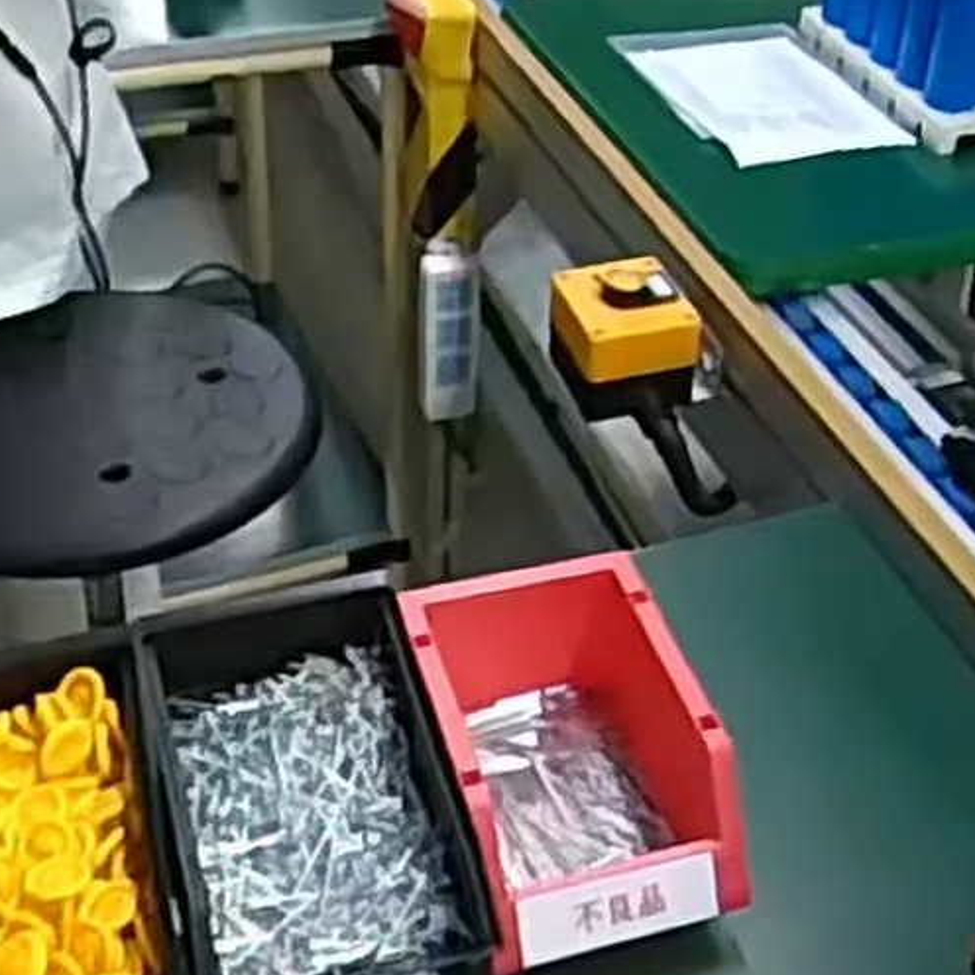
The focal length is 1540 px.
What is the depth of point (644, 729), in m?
0.598
